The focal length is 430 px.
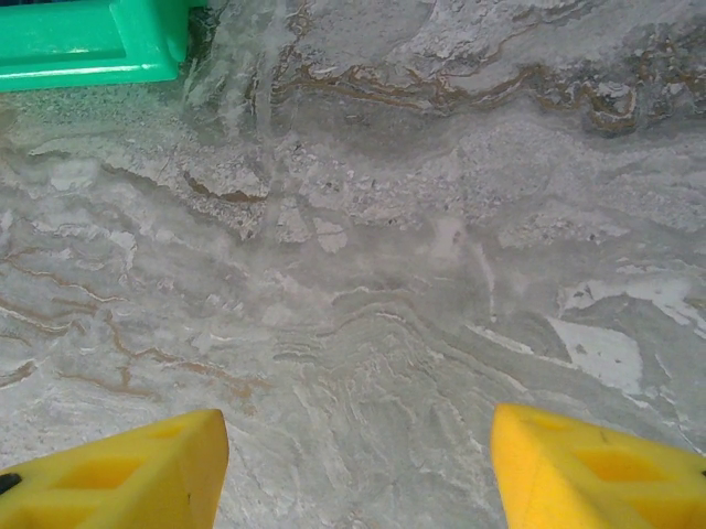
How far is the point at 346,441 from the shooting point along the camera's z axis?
0.159 m

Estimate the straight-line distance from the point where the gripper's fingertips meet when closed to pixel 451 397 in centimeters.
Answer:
7.5

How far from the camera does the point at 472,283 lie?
16.5 cm

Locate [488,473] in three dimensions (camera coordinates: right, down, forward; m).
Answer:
(0.047, 0.074, 0.151)

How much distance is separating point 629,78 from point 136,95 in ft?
0.707

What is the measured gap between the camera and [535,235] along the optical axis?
16.5 centimetres

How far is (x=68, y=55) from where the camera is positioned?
0.544 feet

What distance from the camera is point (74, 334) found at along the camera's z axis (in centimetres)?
18.1

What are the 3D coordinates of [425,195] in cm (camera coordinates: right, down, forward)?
(2.8, -2.8, 17.4)

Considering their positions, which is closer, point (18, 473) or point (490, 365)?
point (18, 473)

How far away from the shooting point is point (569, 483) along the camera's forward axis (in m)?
0.062

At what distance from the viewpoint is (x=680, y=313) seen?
154mm

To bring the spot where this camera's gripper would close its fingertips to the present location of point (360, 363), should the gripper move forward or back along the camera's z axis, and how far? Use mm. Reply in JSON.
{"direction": "forward", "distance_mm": 71}

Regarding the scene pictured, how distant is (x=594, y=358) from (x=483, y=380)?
40mm

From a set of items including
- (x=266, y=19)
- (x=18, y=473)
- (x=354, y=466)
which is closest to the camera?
(x=18, y=473)

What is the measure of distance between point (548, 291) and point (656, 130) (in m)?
0.078

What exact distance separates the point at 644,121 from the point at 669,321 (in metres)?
0.078

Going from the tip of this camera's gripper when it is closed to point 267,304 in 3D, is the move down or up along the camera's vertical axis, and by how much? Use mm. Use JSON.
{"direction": "up", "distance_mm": 19}

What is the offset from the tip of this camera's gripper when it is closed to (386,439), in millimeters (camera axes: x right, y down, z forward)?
(11, 29, 65)

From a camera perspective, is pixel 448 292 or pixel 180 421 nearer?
pixel 180 421

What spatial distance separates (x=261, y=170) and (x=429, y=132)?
0.073 metres

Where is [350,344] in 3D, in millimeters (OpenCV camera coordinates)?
(-2, 31, 166)

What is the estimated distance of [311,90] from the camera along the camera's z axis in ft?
0.621

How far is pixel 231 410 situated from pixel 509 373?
106 millimetres

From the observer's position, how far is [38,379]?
17.9 centimetres

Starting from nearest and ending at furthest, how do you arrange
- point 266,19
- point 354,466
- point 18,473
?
point 18,473 < point 354,466 < point 266,19

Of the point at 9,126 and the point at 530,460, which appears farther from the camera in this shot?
the point at 9,126
